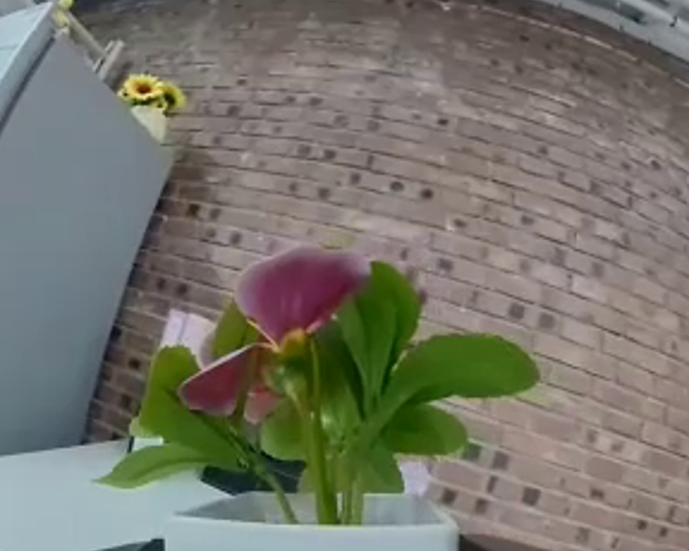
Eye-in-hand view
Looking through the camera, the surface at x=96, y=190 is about 73.8cm away.
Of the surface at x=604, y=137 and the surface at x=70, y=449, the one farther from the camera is the surface at x=604, y=137.
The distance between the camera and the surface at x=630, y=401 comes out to 76.1cm.
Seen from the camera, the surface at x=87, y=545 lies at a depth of 30.3cm.
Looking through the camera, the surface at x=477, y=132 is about 101.4cm away.
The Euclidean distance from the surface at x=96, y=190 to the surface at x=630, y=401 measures 138.8cm.
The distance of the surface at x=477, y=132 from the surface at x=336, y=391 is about 109.0cm.
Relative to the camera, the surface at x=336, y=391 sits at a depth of 9.0cm.
